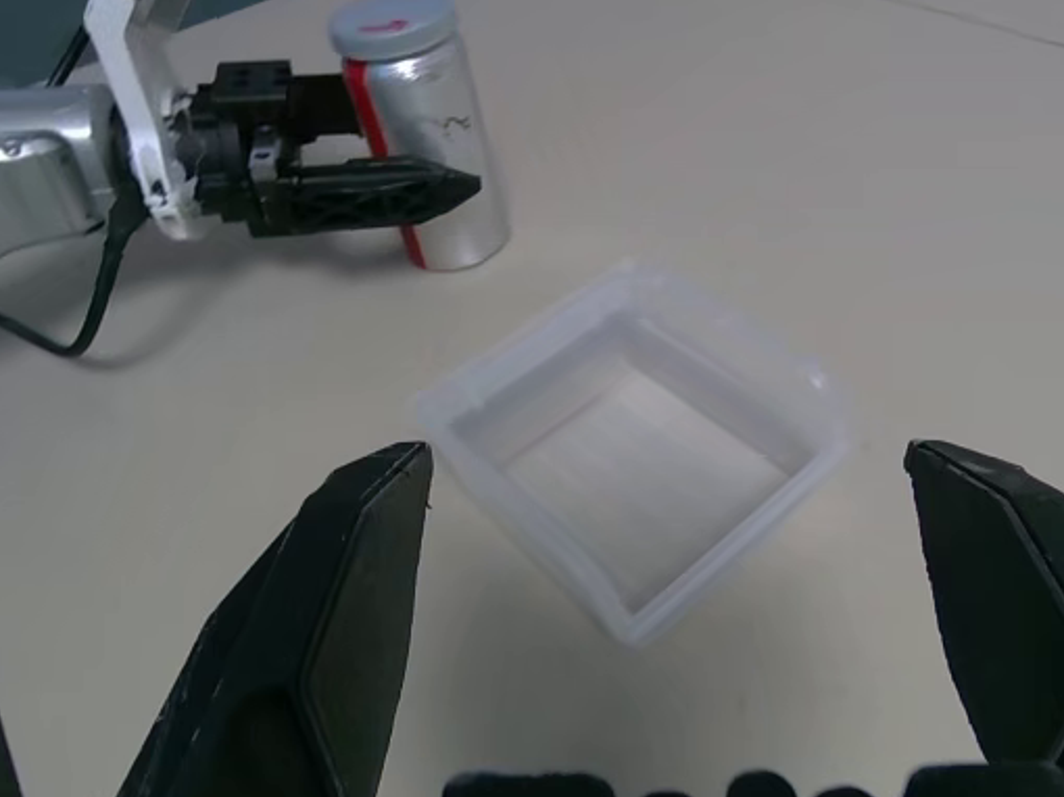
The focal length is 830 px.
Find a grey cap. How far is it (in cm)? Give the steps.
Location: (401, 21)
Edges: (333, 39), (454, 9)
Apparent size = sqrt((454 - 333)^2 + (39 - 9)^2) = 125 px
Physical size: about 5.1 cm
Depth = focal length * physical size / apparent size = 830 * 5.1 / 125 = 33.9 cm
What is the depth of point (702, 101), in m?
0.491
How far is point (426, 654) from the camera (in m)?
0.265
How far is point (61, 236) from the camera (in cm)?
34.3
